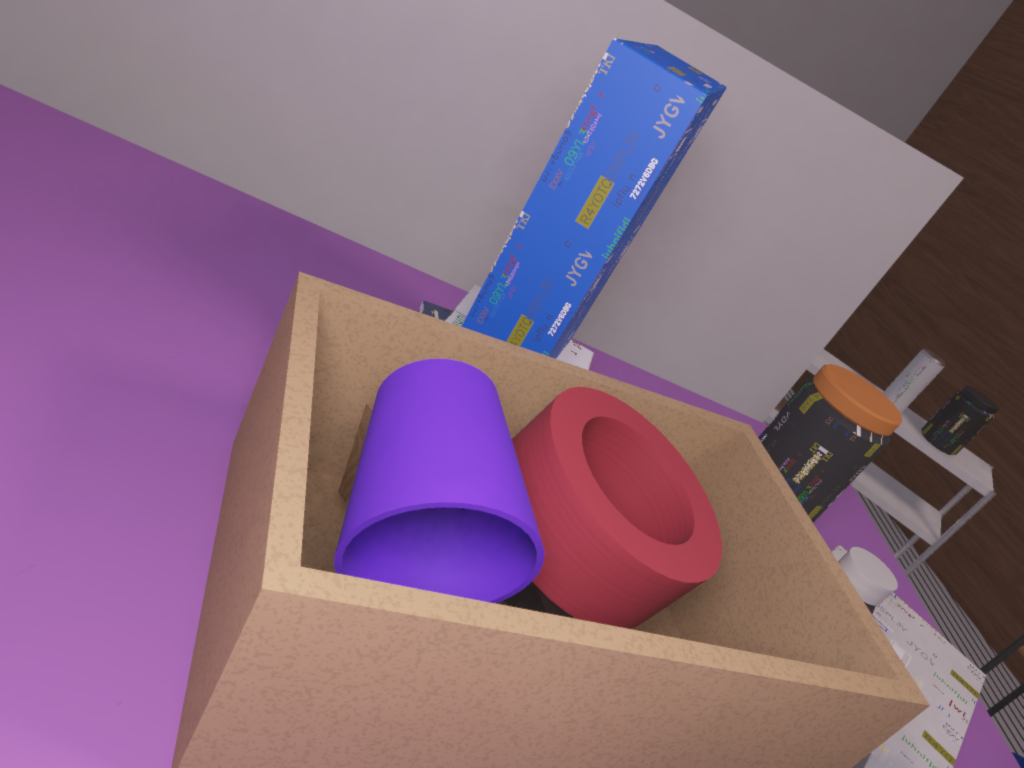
Which is closest to the camera between the cup @ (436, 464) and the box @ (593, 195)? cup
Which is closest to the camera between pixel (254, 420) and the jar @ (829, 435)? pixel (254, 420)
Which is closest to the camera between pixel (82, 293) and pixel (235, 615)? pixel (235, 615)
Which is closest to the camera between pixel (806, 64) and pixel (658, 569)? pixel (658, 569)
Which is closest to the camera between pixel (341, 567) and pixel (790, 434)? pixel (341, 567)
